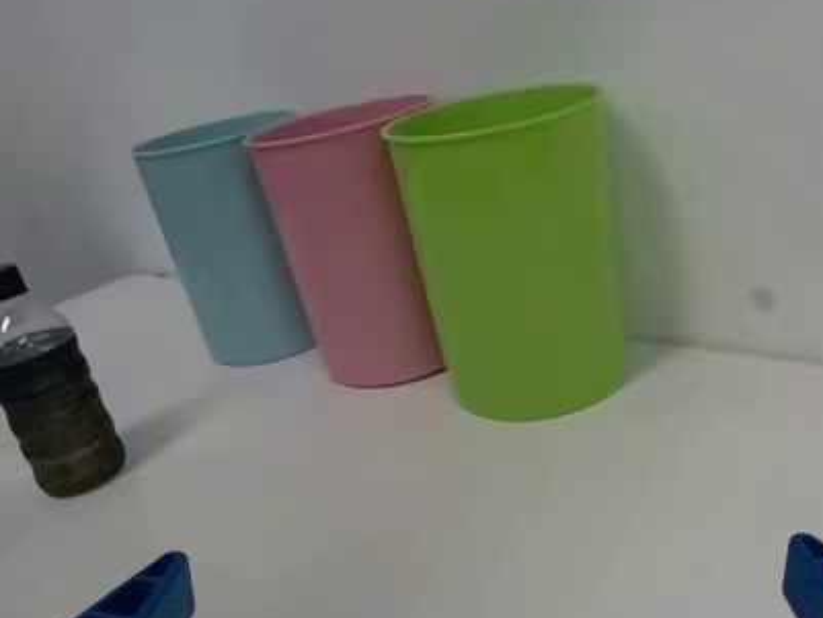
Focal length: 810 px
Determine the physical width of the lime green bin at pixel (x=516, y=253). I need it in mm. 140 mm
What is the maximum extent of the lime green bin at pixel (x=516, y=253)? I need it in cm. 25.5 cm
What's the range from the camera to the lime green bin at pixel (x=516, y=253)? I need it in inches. 20.9 in
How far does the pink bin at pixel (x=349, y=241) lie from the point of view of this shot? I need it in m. 0.623 m
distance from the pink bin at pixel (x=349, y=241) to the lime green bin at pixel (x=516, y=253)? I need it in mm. 155 mm
